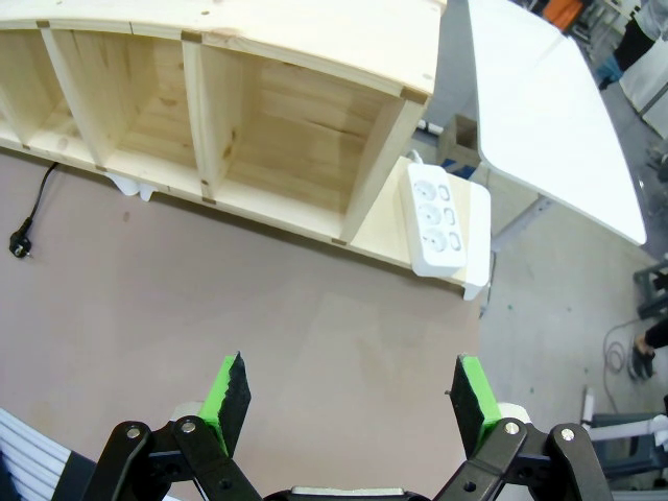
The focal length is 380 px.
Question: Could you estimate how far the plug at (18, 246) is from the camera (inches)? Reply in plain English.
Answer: Depth: 17.8 in.

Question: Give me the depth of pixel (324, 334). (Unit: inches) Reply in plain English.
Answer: The depth is 20.8 in.

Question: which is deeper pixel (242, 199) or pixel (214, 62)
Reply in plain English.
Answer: The more distant is pixel (242, 199).

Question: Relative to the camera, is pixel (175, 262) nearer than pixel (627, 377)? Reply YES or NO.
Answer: YES

